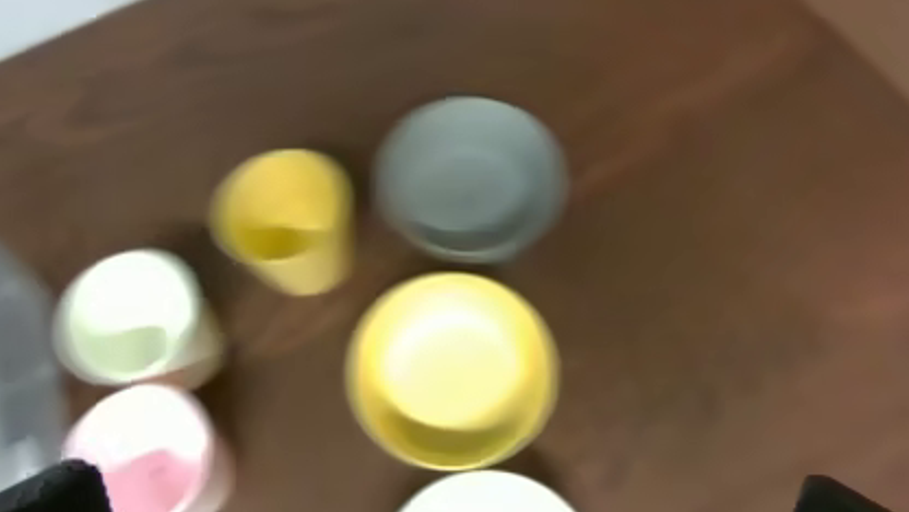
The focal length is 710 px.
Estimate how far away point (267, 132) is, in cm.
55.0
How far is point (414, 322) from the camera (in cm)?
46.8
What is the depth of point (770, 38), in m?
0.559
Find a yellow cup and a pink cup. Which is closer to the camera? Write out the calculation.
Yellow cup: at (453, 355), depth ≈ 46.8 cm
Pink cup: at (143, 436), depth ≈ 41.8 cm
Comparison: 41.8 < 46.8
Closer: pink cup
